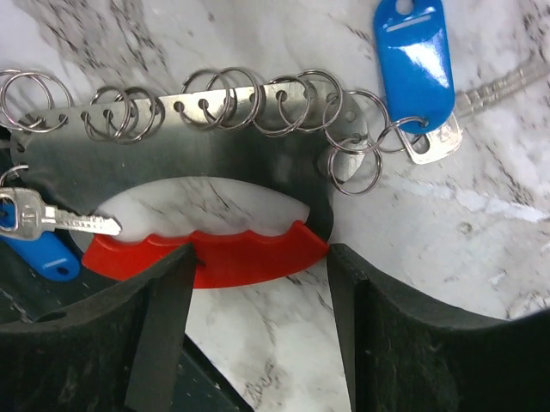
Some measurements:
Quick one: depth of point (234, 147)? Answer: Its depth is about 13.7 cm.
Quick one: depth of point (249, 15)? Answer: Its depth is about 11.9 cm.
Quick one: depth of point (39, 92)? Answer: Its depth is about 13.9 cm.
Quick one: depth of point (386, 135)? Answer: Its depth is about 12.9 cm.
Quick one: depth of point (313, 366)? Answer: Its depth is about 18.1 cm.
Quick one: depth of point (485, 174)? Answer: Its depth is about 13.0 cm.
